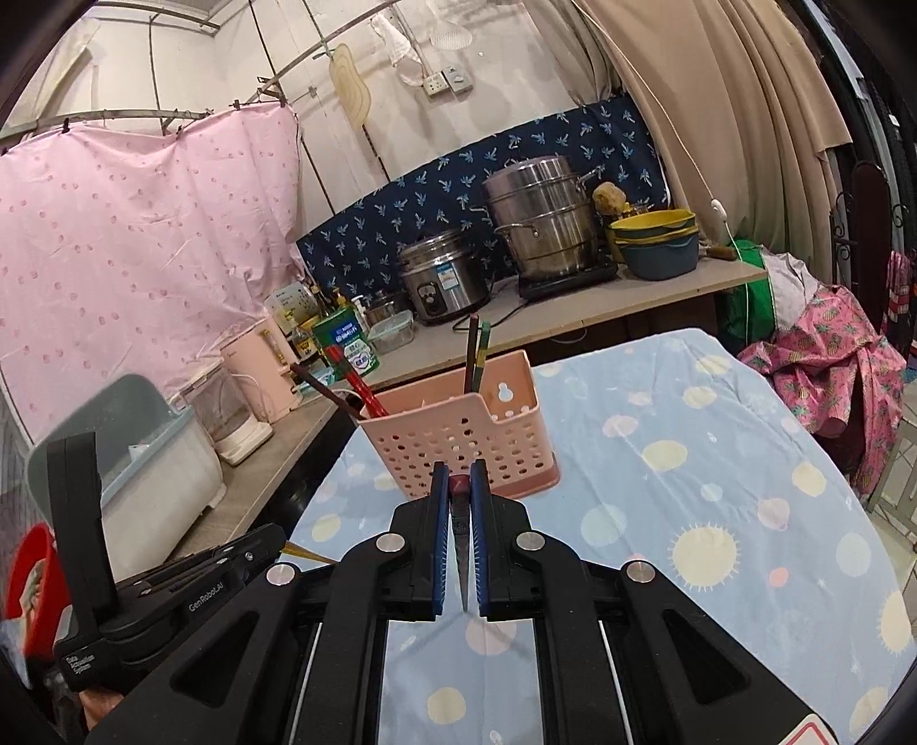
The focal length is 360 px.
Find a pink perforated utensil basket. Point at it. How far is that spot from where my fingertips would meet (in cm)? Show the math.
Where the fingertips would meet: pixel (463, 483), depth ~ 12.9 cm
Pink perforated utensil basket: pixel (434, 423), depth ~ 34.6 cm
Ahead = object depth - fingertip depth = 34.6 - 12.9 = 21.7 cm
Right of the fingertips ~ -2.7 cm
Down from the fingertips ~ 0.0 cm
Distance = sqrt(ahead**2 + right**2 + down**2) = sqrt(21.7**2 + (-2.7)**2 + 0.0**2) = 21.9 cm
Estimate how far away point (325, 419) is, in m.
0.729
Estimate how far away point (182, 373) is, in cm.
73.5
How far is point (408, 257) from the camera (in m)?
1.027
